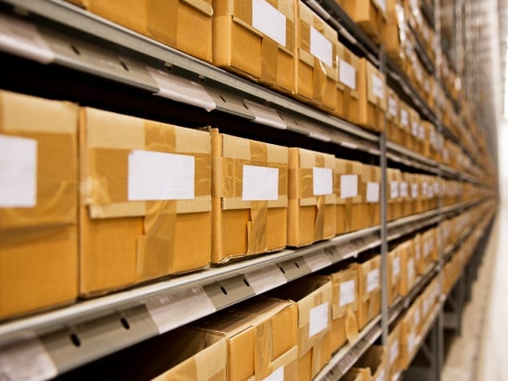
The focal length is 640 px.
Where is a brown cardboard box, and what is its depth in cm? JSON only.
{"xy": [141, 199], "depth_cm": 99.2}
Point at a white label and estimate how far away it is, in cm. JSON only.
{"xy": [179, 308], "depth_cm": 107.5}
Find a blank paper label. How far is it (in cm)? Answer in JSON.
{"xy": [160, 176], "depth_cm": 102.7}
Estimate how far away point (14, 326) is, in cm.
82.0
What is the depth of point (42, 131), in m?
0.852
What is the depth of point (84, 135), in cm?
90.9
